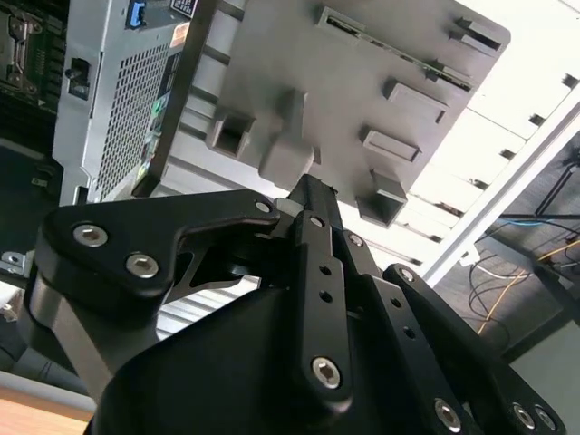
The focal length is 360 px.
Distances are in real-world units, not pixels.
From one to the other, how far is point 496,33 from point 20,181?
43.0 centimetres

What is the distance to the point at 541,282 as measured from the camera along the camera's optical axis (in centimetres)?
136.9

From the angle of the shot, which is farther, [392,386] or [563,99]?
[563,99]

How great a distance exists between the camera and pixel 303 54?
1.039 ft

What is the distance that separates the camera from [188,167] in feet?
1.27

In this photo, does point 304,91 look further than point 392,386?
Yes

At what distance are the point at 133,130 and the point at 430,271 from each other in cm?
37.2

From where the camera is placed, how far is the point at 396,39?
12.05 inches

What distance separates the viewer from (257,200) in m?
0.12

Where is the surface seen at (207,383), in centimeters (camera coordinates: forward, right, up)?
(6.1, -1.4, -2.9)

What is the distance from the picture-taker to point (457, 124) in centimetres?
35.0

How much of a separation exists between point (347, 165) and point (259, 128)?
9.7 centimetres

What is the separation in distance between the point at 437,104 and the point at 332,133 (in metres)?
0.10

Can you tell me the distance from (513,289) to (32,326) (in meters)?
1.78

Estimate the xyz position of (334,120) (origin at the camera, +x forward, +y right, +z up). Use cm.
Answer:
(34.6, 4.4, 9.1)

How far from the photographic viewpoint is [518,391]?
0.09 m

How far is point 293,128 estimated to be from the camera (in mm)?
243

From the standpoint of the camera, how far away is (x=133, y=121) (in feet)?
0.86

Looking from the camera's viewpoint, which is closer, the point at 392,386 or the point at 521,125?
the point at 392,386

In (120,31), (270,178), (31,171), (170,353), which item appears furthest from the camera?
(31,171)

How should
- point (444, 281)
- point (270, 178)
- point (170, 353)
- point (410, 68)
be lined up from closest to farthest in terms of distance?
point (170, 353)
point (270, 178)
point (410, 68)
point (444, 281)

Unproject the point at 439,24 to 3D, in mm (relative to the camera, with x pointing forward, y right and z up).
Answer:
(299, 127, 160)

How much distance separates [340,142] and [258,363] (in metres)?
0.31
